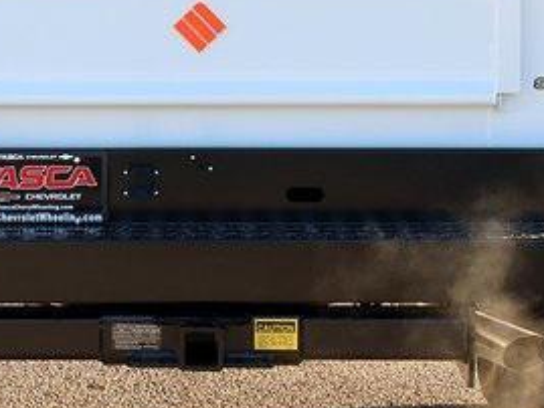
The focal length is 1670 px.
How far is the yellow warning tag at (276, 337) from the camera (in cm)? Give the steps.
Edges: (252, 335), (299, 335)
Physical size ≈ 11.8 cm
Size in pixels = 299 − 252 = 47 px
Distance = focal length × physical size / size in pixels = 1670 × 11.8 / 47 = 419.3 cm
